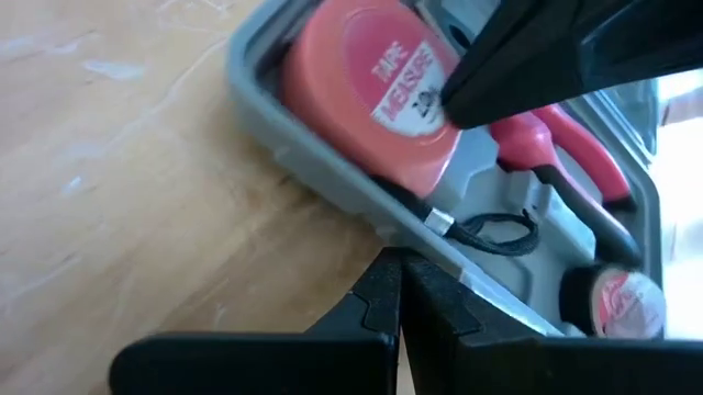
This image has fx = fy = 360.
In this picture, how far from the camera is the surface at (255, 183) in mm? Leave out the unit.
100
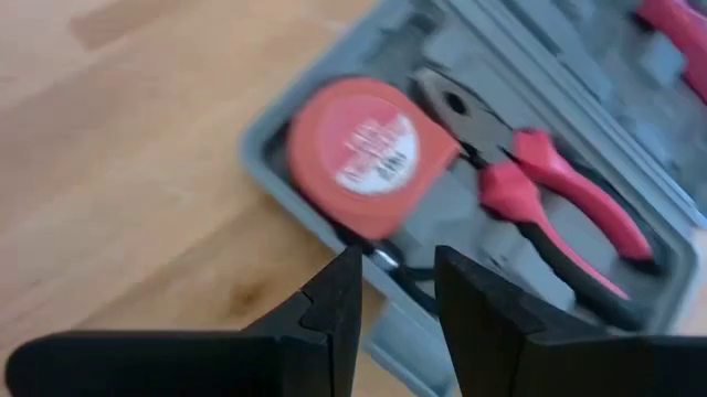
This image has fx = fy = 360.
In this picture, how far from the camera is the surface at (88, 21) in mm? Leave out the unit.
144
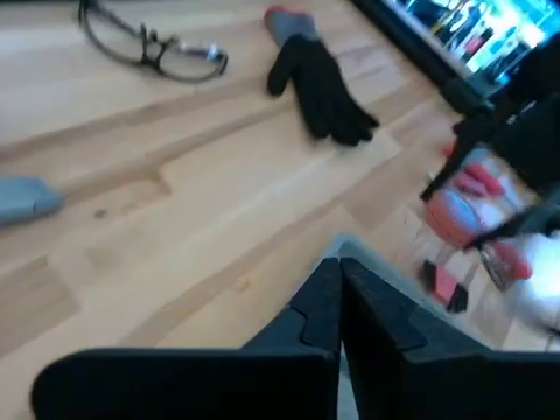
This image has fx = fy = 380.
In this picture, how far from the camera is the surface at (76, 159) in mm? Leave out the unit.
291
